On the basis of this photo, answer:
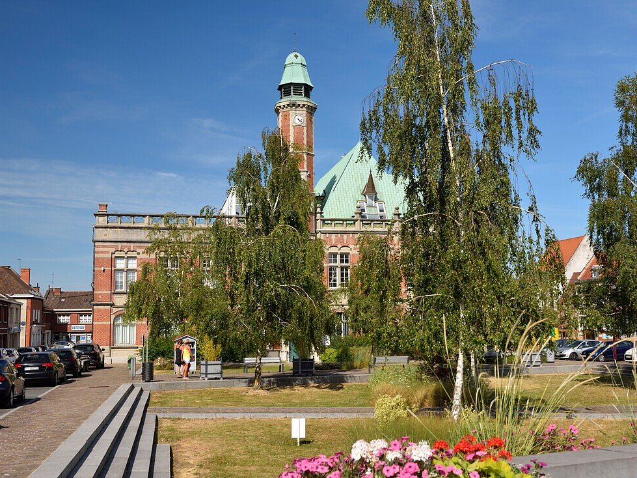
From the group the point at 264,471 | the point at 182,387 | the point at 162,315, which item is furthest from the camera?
the point at 162,315

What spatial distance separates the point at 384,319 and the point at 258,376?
30.6ft

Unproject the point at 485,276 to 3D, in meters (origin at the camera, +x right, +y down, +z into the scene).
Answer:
(3.89, 0.87, 15.39)

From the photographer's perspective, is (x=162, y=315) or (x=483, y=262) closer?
(x=483, y=262)

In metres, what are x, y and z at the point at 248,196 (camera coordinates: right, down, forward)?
(-2.66, -1.63, 25.36)

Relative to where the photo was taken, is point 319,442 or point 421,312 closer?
point 319,442

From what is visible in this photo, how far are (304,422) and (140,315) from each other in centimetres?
2360

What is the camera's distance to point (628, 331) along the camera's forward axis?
2412 centimetres

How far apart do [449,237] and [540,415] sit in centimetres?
851

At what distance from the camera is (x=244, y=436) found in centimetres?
1453

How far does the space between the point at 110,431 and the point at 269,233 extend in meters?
13.8

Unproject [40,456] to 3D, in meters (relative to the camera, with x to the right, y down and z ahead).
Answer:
(-4.71, 3.67, 11.28)

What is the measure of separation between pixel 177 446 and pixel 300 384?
45.5 feet

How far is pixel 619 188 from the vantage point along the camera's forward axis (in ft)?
79.8

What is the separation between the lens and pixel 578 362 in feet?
132

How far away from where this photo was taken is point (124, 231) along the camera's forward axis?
153 feet

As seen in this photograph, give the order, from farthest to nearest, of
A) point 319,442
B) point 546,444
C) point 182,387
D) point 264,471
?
point 182,387, point 319,442, point 264,471, point 546,444

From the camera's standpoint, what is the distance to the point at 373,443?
5.95 m

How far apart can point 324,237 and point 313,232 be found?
1041 millimetres

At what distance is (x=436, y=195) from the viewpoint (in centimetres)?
1677

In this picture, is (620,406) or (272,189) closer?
(620,406)

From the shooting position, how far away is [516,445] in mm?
7834

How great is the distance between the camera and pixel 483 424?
26.5 ft
